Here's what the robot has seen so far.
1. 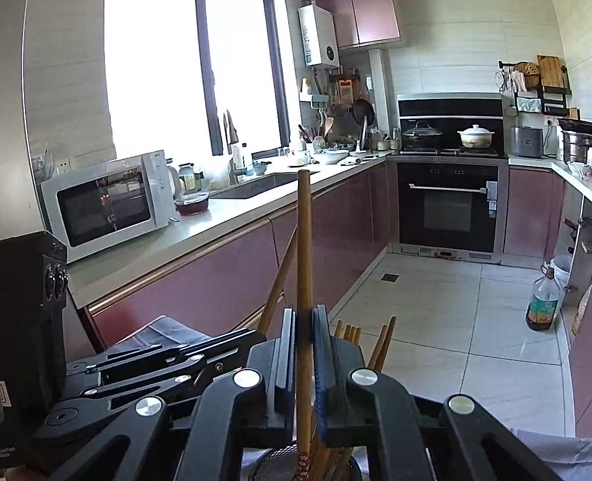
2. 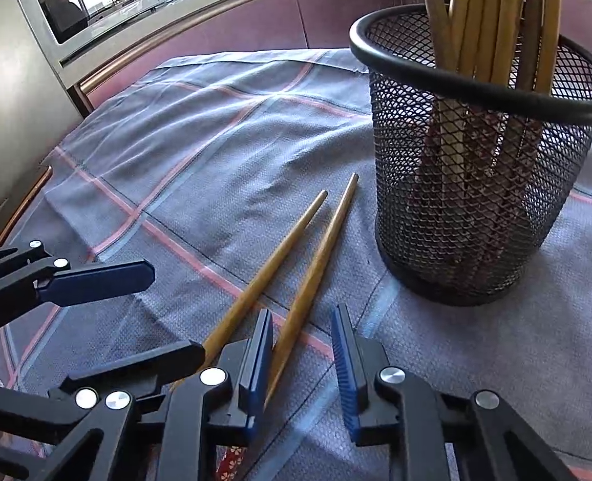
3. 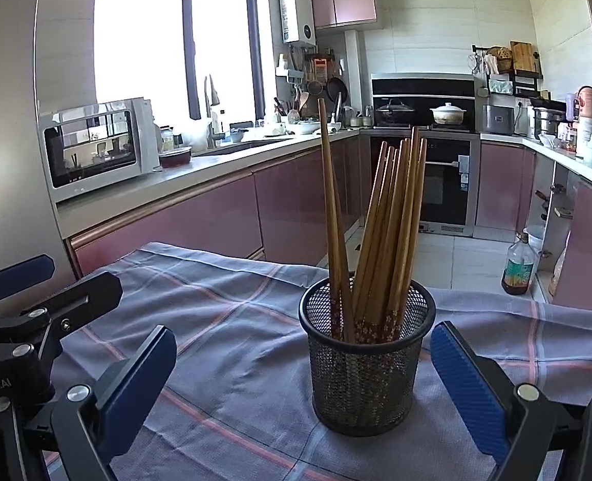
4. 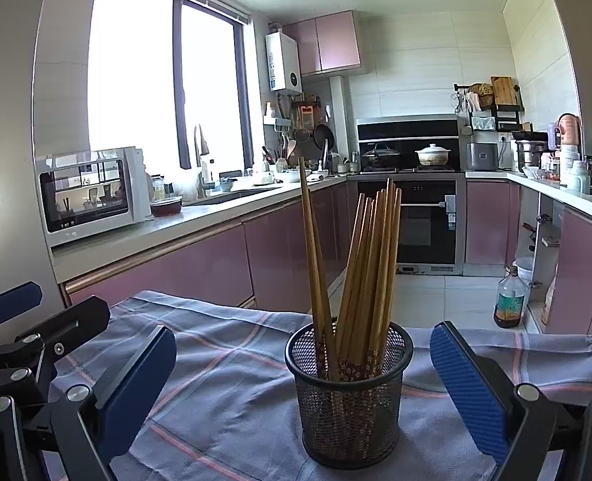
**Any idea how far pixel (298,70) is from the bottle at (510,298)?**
2.42 m

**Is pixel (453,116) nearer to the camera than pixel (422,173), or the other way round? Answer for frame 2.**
Pixel (453,116)

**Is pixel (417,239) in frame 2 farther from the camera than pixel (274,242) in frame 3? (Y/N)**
N

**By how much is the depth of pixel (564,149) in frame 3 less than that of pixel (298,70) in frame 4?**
1.35 m

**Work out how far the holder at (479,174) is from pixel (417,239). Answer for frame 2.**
0.04 m

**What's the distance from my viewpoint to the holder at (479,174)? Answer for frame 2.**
0.07 m

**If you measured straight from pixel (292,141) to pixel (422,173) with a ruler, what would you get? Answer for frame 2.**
0.14 m

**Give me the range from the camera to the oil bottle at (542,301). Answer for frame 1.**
1.21 m

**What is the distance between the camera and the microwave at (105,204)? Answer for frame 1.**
0.79 m

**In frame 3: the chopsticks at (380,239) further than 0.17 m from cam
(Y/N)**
Y

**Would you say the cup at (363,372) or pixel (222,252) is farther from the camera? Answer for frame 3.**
Pixel (222,252)

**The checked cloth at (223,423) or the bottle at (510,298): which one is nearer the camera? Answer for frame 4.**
The checked cloth

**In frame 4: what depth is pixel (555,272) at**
1.22 m

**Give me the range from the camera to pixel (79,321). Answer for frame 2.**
0.16 m

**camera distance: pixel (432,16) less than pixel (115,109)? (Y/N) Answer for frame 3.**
N

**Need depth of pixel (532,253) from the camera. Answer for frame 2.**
0.10 m

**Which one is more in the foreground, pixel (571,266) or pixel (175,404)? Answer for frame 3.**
Pixel (175,404)

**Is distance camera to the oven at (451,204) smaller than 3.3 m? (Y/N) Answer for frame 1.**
Y

